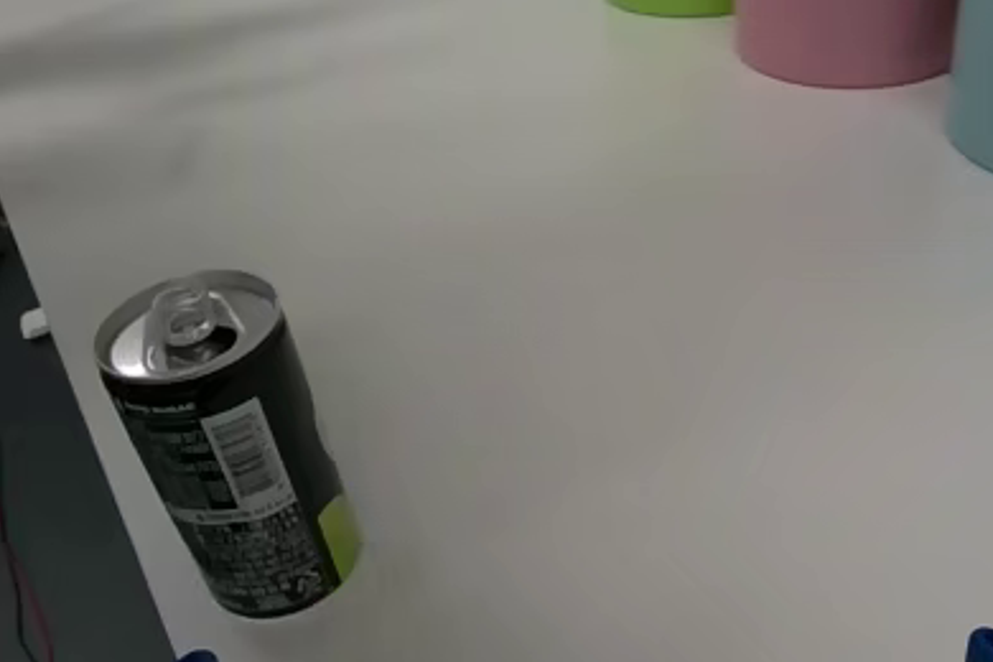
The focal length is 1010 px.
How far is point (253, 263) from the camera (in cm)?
50.2
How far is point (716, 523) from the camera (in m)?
0.34
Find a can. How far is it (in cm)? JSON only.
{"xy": [217, 398], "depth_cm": 26.9}
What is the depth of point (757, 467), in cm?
36.1
